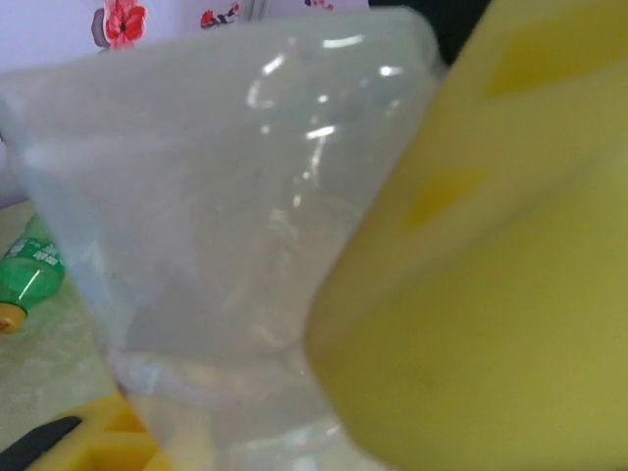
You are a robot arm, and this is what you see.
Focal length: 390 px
**Question:** How far are the point at <133, 36> and the point at <17, 263> from each other? Answer in millimetres.
**Answer:** 367 mm

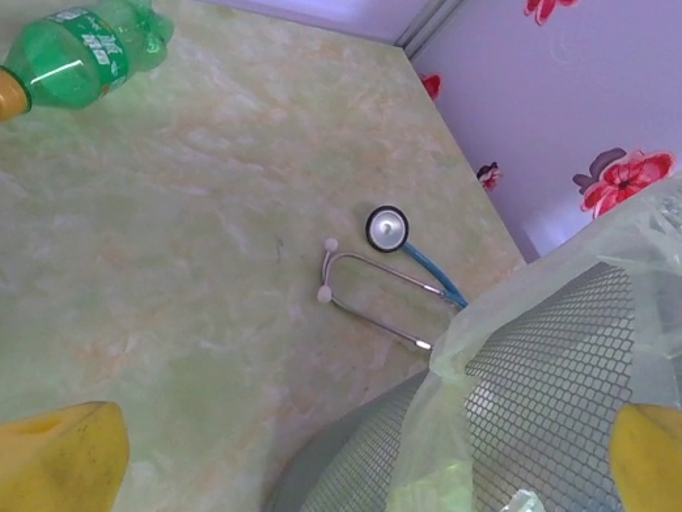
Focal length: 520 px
**Question:** How far are the point at <207, 334> and the point at <320, 122> from each other? Answer in millimetres.
**Answer:** 285 mm

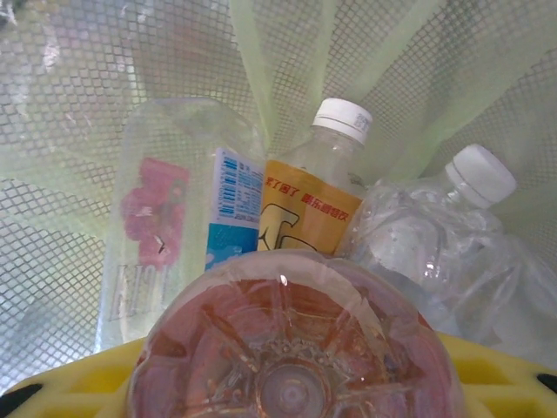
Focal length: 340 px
**Question:** How far are the point at <332, 51> and the point at <224, 163> from each other? Answer in millimetres.
**Answer:** 71 mm

